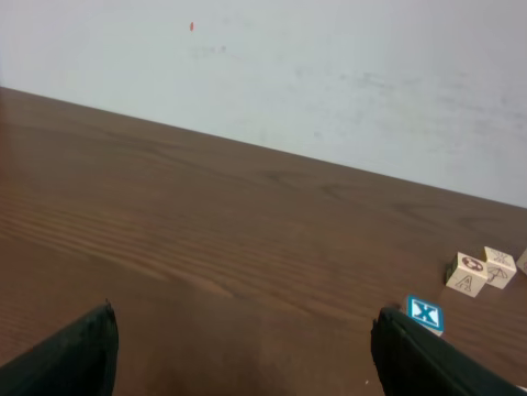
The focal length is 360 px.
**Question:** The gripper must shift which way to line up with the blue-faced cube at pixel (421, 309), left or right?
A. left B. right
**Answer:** B. right

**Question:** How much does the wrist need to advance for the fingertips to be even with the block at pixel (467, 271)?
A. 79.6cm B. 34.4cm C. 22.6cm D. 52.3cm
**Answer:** C. 22.6cm

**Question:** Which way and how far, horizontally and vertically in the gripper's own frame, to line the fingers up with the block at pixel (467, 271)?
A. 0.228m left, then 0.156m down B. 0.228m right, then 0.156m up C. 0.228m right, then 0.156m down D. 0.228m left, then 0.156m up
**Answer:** C. 0.228m right, then 0.156m down

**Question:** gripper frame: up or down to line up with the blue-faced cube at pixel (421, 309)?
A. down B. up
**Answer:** A. down

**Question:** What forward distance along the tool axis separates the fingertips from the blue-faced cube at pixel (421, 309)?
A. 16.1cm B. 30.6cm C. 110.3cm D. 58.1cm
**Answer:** A. 16.1cm

